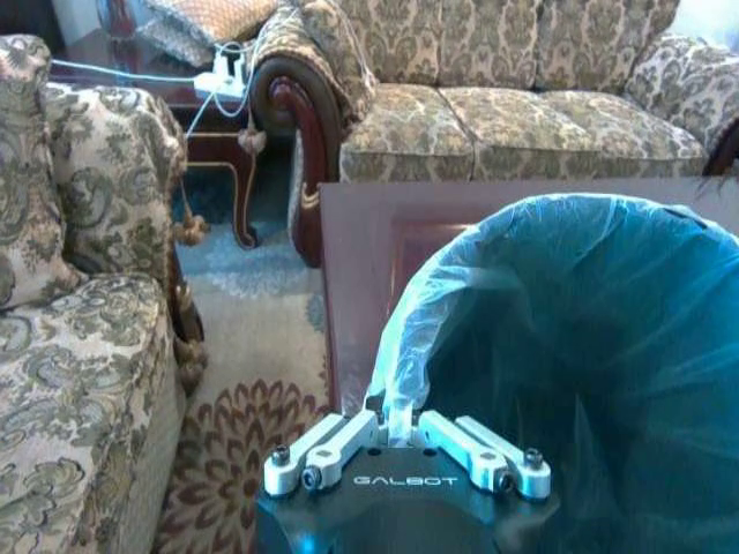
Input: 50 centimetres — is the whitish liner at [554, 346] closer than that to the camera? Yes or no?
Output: yes
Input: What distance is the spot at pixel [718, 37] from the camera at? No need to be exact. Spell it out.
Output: two hundred thirty-one centimetres
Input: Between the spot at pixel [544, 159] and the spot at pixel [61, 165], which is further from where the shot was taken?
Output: the spot at pixel [544, 159]
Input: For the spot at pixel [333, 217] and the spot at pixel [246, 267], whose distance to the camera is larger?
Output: the spot at pixel [246, 267]
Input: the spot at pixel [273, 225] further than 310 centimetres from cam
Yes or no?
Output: no
